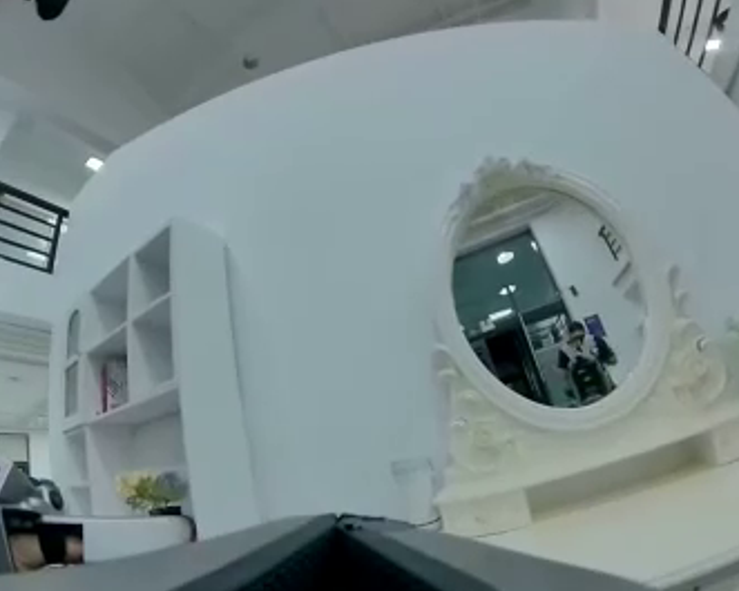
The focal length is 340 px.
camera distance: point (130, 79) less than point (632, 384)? No.
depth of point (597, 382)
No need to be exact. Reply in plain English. 690mm.
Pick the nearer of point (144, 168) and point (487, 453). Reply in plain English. Point (487, 453), it seems.
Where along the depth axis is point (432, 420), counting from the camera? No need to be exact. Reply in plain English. The camera is 817mm from point (432, 420).
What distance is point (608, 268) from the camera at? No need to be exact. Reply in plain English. 763mm.
